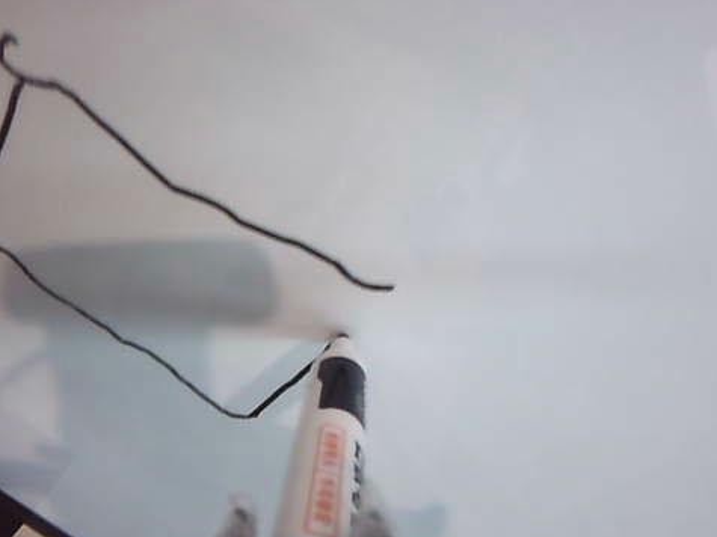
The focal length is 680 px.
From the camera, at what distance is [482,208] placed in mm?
159

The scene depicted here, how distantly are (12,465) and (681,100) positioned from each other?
0.322 metres

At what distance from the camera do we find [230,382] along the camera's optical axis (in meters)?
0.231

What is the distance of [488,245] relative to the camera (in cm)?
16.4

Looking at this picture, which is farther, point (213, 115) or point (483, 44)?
point (213, 115)

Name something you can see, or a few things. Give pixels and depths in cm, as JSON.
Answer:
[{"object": "rectangle", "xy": [148, 230], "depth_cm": 20.2}, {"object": "pen", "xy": [317, 478], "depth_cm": 10.8}]

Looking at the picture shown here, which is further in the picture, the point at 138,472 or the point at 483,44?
the point at 138,472

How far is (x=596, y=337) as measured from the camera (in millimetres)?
169

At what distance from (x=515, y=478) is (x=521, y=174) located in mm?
104

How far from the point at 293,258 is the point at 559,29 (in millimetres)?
92

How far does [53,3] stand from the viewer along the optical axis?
0.549 feet

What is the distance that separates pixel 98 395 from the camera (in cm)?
26.5

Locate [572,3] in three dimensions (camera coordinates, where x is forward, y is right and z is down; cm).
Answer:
(12.7, 4.0, -4.9)

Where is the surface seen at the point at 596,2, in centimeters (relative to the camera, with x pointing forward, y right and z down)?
(12.5, 4.4, -4.9)

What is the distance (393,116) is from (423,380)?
0.081 m

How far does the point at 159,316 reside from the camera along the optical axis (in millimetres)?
224

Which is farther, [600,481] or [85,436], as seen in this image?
[85,436]

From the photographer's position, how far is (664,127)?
134 millimetres
